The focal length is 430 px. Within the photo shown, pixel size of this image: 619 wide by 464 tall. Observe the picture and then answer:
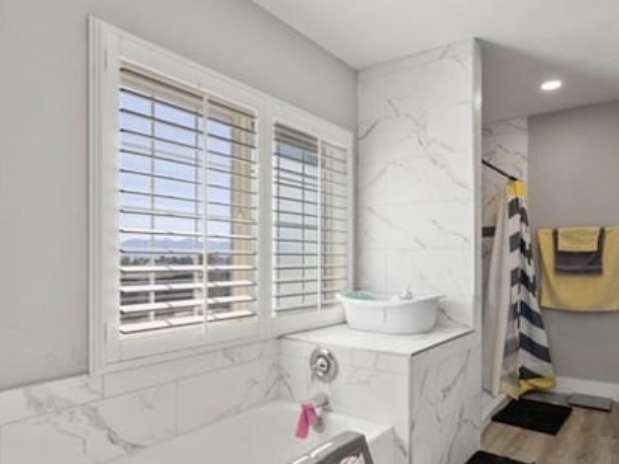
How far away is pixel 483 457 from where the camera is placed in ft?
7.37

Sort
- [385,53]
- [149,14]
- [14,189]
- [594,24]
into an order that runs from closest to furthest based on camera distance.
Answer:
[14,189] → [149,14] → [594,24] → [385,53]

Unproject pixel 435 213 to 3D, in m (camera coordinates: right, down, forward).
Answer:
(0.76, -0.11, 2.52)

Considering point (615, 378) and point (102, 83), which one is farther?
point (615, 378)

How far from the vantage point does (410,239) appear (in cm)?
260

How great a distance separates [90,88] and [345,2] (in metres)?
1.26

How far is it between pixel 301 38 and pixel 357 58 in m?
0.41

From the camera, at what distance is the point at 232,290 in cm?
213

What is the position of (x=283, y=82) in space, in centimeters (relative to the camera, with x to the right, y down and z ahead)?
(-12, -79, 243)

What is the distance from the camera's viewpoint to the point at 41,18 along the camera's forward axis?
5.18 ft

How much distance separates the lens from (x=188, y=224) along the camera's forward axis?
1.87 metres

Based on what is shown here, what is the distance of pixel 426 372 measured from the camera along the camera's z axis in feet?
6.27

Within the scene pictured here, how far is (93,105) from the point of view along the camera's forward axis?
5.46ft

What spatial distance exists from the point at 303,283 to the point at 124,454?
114cm

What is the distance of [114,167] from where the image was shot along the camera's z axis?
66.8 inches

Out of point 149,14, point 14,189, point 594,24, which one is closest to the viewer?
point 14,189

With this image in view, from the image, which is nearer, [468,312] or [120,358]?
[120,358]

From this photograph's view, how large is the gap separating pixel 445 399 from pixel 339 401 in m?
0.54

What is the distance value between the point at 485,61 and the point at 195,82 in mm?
1830

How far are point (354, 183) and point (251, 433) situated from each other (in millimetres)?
1621

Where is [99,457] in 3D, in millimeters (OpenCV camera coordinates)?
(-731, 802, 1597)

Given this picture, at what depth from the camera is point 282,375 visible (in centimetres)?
227

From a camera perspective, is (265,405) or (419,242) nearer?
(265,405)
